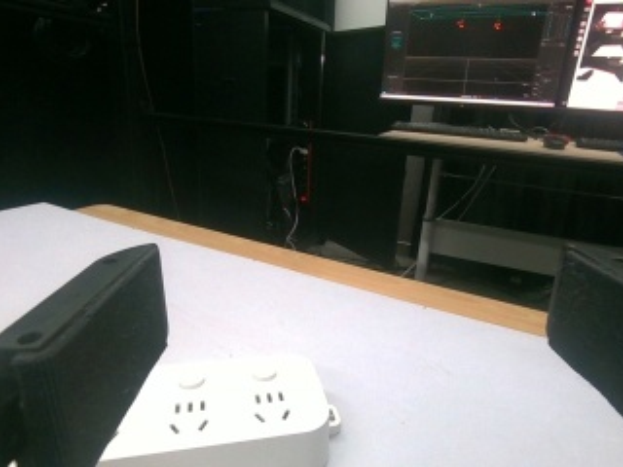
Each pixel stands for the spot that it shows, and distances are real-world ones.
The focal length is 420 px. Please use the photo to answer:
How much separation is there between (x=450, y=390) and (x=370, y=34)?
6.552 feet

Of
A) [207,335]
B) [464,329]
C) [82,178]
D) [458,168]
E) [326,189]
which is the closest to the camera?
[207,335]

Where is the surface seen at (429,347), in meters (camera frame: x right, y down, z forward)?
(0.098, 0.095, 0.351)

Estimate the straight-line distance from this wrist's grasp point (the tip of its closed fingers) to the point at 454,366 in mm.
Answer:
258

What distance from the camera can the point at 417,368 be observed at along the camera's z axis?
0.323 meters

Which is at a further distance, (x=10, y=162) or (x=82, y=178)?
(x=82, y=178)

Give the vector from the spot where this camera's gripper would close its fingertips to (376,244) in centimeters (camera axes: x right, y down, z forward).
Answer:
(33.4, 5.0, 211.6)

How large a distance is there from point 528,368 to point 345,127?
199.1 cm

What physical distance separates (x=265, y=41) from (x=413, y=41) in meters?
0.570

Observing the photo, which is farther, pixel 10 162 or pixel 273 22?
pixel 273 22

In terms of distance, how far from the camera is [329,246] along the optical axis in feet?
8.087

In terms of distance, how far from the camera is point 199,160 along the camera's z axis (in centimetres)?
173.1

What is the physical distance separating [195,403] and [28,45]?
1.492 metres

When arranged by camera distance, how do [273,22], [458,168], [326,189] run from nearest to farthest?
[273,22], [458,168], [326,189]

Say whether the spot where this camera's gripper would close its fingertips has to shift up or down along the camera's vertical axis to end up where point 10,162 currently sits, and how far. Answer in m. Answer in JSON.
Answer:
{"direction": "up", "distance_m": 0.226}

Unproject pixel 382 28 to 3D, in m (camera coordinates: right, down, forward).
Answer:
(0.327, -0.945, 1.938)

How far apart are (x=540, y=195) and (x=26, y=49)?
2.129m

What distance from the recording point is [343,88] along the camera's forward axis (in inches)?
85.87

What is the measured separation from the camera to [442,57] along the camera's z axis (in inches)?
62.92

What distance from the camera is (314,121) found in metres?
2.337

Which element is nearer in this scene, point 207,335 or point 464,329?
point 207,335

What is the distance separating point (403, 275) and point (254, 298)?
5.917 feet

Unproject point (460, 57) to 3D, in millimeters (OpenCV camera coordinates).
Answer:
(557, -659, 1576)

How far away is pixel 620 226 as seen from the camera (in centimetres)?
191.1

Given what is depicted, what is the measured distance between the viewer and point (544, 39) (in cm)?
146.5

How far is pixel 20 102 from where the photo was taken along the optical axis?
4.248 feet

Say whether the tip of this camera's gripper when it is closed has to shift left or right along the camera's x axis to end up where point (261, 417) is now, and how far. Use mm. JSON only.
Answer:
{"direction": "left", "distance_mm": 35}
